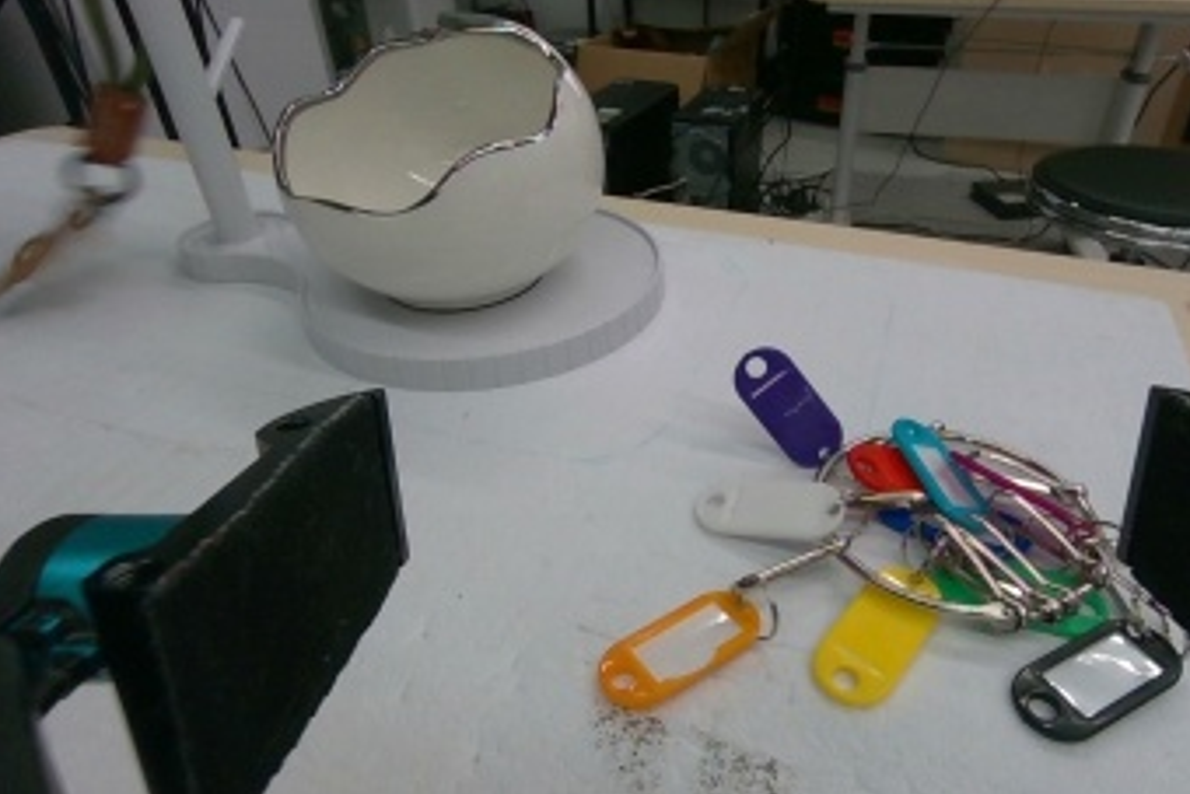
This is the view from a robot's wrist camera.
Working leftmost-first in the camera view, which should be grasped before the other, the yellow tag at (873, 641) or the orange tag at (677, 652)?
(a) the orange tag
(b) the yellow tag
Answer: (a) the orange tag
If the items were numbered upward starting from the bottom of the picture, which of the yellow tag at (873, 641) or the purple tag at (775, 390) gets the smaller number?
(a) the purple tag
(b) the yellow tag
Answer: (b) the yellow tag
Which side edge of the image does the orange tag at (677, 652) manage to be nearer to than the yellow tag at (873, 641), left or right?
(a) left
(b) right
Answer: (a) left
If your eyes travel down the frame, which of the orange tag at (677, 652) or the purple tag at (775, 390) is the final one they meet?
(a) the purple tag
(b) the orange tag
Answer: (b) the orange tag
